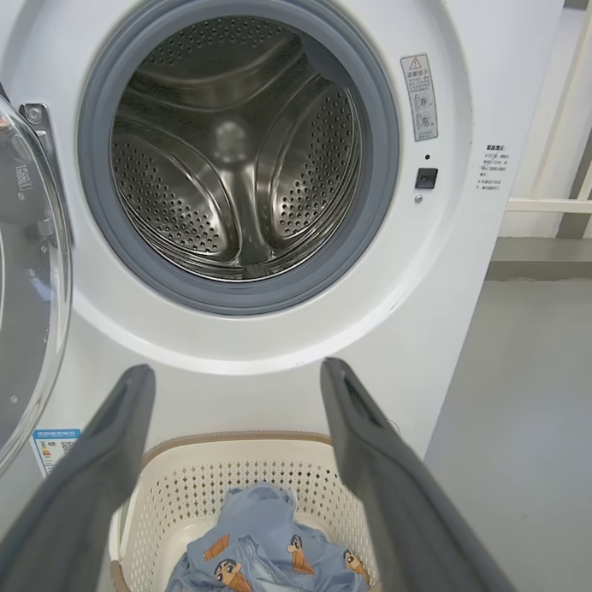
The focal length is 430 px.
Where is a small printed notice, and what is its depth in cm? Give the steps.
Position in the image: (494, 156)
Edge pixels: (488, 190), (498, 145)
Apparent size = √((498 − 488)² + (190 − 145)²) = 46 px
Physical size ≈ 4.5 cm
Distance from the camera = focal length × physical size / apparent size = 430 × 4.5 / 46 = 42.1 cm
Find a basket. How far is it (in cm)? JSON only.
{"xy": [205, 464], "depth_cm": 55.4}
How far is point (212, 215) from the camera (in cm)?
73.0
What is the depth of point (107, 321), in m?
0.49
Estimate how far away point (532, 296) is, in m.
1.24
